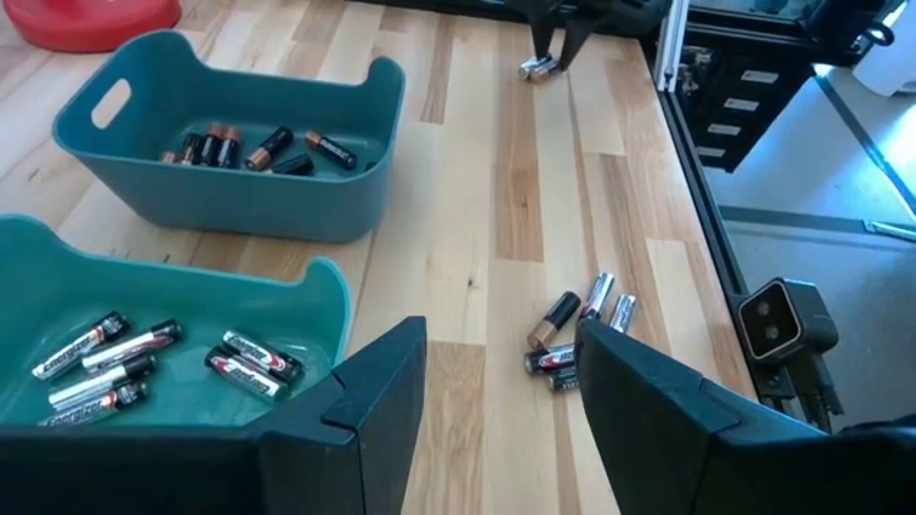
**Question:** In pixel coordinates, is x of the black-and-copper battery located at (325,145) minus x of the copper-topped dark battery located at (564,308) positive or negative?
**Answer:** Negative.

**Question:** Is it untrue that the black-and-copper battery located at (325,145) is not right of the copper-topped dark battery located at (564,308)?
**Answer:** No.

